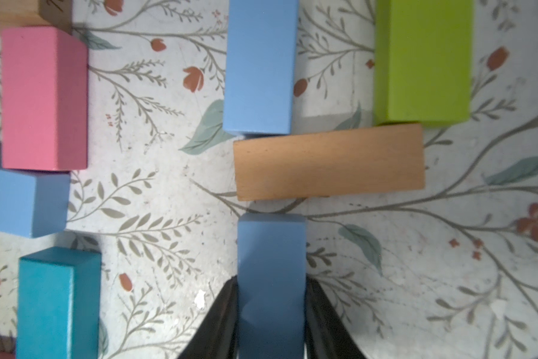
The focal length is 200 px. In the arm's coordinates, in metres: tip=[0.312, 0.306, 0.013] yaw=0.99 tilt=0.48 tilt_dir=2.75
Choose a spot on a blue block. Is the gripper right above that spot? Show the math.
Blue block: at (271, 238)
Spot straight below the gripper: (275, 290)
Gap right in the image ≈ 0.000 m
Gap up in the image ≈ 0.026 m
Image right, in the arm's axes = (cos(yaw), sin(yaw)) = (cos(0.99), sin(0.99)) = (0.549, 0.836)
Image up, in the arm's axes = (-sin(yaw), cos(yaw)) = (-0.836, 0.549)
Move = gap right × image right + gap up × image up = 0.000 × (0.549, 0.836) + 0.026 × (-0.836, 0.549) = (-0.022, 0.014) m
New position = tip + move = (0.312, 0.306) + (-0.022, 0.014) = (0.290, 0.320) m
Length of the move = √((-0.022)² + 0.014²) = 0.026 m
Lined up (within 0.02 m)? 0.026 ≥ 0.02, so no
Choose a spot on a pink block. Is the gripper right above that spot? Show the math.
Pink block: at (44, 56)
Spot straight below the gripper: (275, 290)
Gap right in the image ≈ -0.104 m
Gap up in the image ≈ 0.100 m
Image right, in the arm's axes = (cos(yaw), sin(yaw)) = (cos(0.99), sin(0.99)) = (0.549, 0.836)
Image up, in the arm's axes = (-sin(yaw), cos(yaw)) = (-0.836, 0.549)
Move = gap right × image right + gap up × image up = -0.104 × (0.549, 0.836) + 0.100 × (-0.836, 0.549) = (-0.141, -0.032) m
New position = tip + move = (0.312, 0.306) + (-0.141, -0.032) = (0.171, 0.274) m
Length of the move = √((-0.141)² + (-0.032)²) = 0.145 m
Lined up (within 0.02 m)? 0.145 ≥ 0.02, so no
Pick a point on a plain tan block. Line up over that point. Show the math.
Plain tan block: at (365, 160)
Spot straight below the gripper: (275, 290)
Gap right in the image ≈ 0.036 m
Gap up in the image ≈ 0.056 m
Image right, in the arm's axes = (cos(yaw), sin(yaw)) = (cos(0.99), sin(0.99)) = (0.549, 0.836)
Image up, in the arm's axes = (-sin(yaw), cos(yaw)) = (-0.836, 0.549)
Move = gap right × image right + gap up × image up = 0.036 × (0.549, 0.836) + 0.056 × (-0.836, 0.549) = (-0.027, 0.061) m
New position = tip + move = (0.312, 0.306) + (-0.027, 0.061) = (0.285, 0.367) m
Length of the move = √((-0.027)² + 0.061²) = 0.067 m
Lined up already (within 0.02 m)? 0.067 ≥ 0.02, so no
